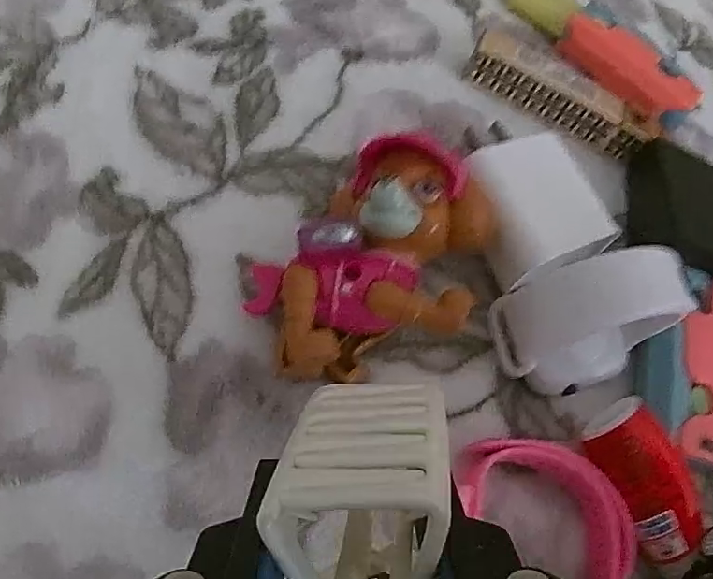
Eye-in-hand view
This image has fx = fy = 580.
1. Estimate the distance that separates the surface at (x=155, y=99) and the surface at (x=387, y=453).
15.4 cm or so.
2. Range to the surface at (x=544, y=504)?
Estimated at 15.8 cm.
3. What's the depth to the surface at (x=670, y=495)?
About 14.3 cm.
